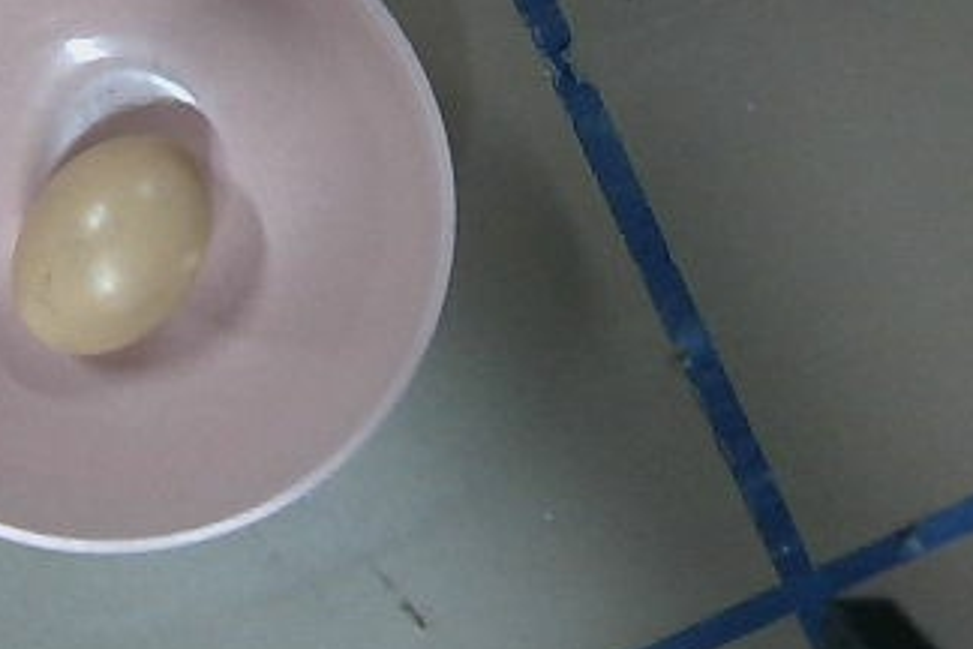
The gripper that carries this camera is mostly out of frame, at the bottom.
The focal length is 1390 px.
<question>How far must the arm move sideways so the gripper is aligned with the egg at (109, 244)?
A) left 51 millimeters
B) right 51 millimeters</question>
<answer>A) left 51 millimeters</answer>
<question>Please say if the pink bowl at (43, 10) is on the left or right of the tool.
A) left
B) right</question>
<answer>A) left</answer>
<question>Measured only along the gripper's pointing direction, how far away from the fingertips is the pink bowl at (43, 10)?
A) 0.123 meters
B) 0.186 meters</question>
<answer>B) 0.186 meters</answer>
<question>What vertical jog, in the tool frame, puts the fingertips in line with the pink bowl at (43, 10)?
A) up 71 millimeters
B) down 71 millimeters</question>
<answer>A) up 71 millimeters</answer>
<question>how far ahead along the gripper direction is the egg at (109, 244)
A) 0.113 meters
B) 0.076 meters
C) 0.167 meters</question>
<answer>C) 0.167 meters</answer>
